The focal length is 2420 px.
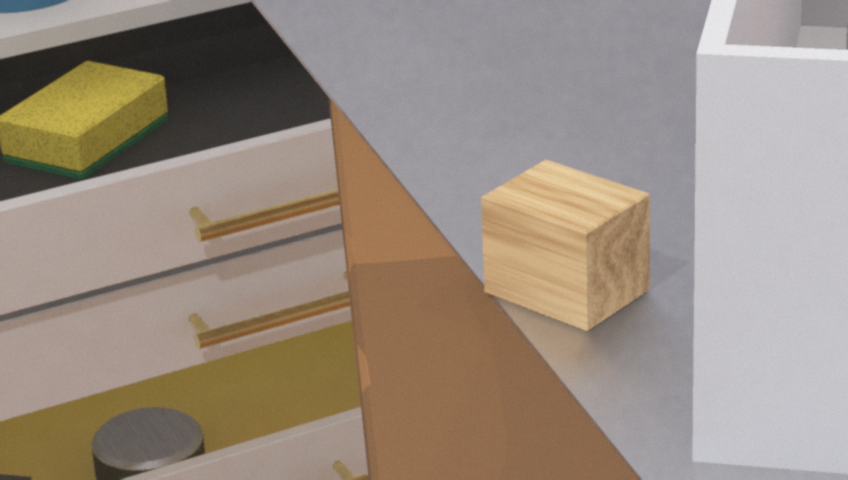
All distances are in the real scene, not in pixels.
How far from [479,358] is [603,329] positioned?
3.9 cm

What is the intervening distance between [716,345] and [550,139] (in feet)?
0.691

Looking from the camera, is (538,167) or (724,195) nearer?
(724,195)

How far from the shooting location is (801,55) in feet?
1.949

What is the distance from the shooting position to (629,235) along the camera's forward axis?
2.361 feet

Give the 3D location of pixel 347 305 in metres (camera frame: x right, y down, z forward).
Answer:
(-0.052, 0.044, 1.638)

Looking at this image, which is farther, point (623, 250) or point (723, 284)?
point (623, 250)

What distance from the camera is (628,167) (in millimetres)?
812

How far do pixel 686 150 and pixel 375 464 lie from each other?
210 millimetres

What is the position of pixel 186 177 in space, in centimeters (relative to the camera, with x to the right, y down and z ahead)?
(-15.2, -4.0, 155.3)

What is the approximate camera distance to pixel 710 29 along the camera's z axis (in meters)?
0.611

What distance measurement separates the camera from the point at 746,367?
0.637 meters

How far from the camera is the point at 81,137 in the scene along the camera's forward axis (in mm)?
1680

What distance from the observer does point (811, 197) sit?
0.610 meters

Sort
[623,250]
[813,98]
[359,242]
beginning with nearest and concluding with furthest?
[813,98], [623,250], [359,242]

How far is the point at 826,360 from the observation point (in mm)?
631

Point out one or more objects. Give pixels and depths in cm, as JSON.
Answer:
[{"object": "block", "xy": [566, 244], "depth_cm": 70.9}]

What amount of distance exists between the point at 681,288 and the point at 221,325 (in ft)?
3.046
